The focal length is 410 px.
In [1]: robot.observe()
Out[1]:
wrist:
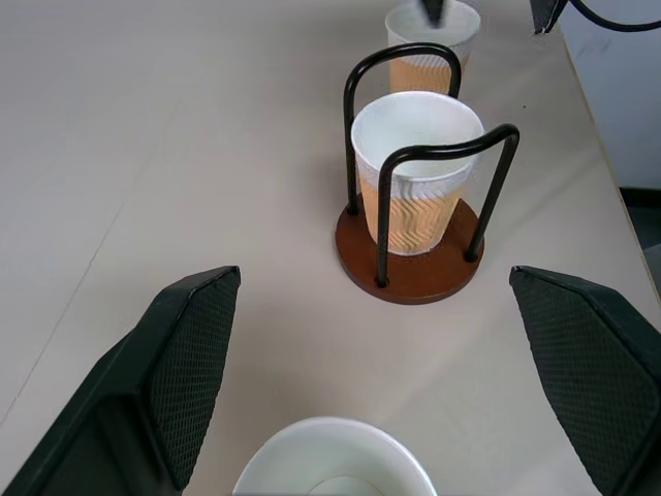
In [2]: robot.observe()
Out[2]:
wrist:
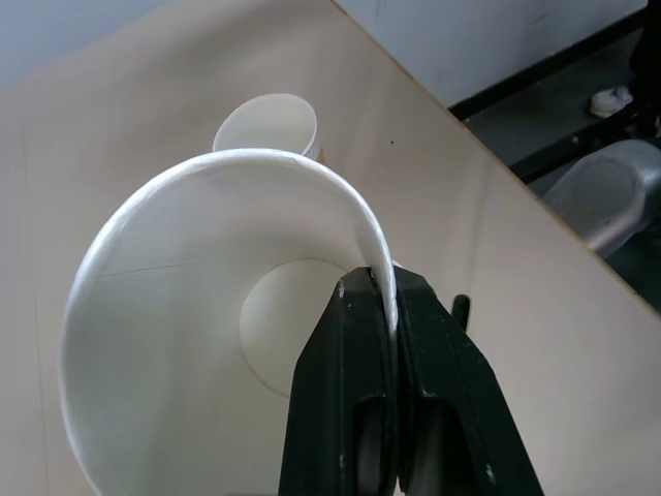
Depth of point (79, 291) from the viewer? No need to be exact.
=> 0.08 m.
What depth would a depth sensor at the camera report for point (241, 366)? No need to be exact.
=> 0.14 m.
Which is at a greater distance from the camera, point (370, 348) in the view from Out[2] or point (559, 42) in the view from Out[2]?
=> Point (559, 42) in the view from Out[2].
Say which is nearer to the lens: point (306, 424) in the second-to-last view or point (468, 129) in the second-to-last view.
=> Point (306, 424) in the second-to-last view.
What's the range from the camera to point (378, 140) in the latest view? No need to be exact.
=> 0.35 m.
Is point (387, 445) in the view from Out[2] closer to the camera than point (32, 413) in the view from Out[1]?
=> Yes.
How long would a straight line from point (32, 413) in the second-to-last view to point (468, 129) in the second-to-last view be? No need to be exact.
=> 0.32 m.
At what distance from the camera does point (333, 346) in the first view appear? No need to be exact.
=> 0.26 m.
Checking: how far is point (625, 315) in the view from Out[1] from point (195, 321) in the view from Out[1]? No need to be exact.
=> 0.08 m.
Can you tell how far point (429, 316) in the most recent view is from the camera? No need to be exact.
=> 0.07 m.
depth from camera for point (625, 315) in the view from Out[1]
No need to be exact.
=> 0.07 m.
